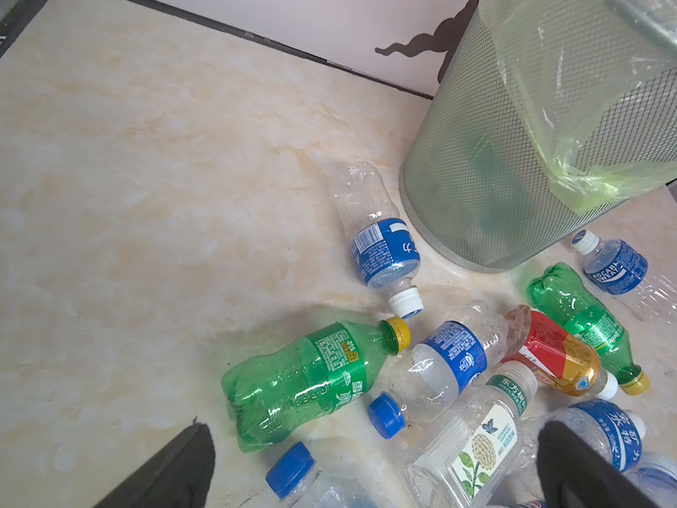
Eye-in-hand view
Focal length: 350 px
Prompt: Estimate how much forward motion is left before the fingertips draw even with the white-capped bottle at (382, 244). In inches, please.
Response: Projected onto the approach axis, the distance from the fingertips to the white-capped bottle at (382, 244) comes to 9.5 inches.

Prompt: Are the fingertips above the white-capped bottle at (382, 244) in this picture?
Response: No.

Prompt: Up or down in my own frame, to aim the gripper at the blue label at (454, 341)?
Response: In the tool frame, pointing straight at the blue label at (454, 341) requires the gripper to move down.

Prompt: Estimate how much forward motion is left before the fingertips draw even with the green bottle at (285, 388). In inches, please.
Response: Projected onto the approach axis, the distance from the fingertips to the green bottle at (285, 388) comes to 4.8 inches.

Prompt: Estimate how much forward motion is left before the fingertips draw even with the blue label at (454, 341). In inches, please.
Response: Projected onto the approach axis, the distance from the fingertips to the blue label at (454, 341) comes to 7.4 inches.

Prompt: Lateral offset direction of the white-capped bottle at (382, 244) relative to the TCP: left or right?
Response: In the photo, the white-capped bottle at (382, 244) is found to the right of the gripper.

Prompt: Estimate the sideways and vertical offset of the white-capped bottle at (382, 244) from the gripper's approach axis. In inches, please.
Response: To line the gripper up with the white-capped bottle at (382, 244) in its own frame, it should move 0.5 inches right and 2.4 inches down.

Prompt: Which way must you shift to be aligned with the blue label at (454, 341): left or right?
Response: Relative to the gripper, the blue label at (454, 341) is on the right.

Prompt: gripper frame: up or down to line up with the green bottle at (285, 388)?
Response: To aim directly at the green bottle at (285, 388), the end effector must shift, in its own frame, down.

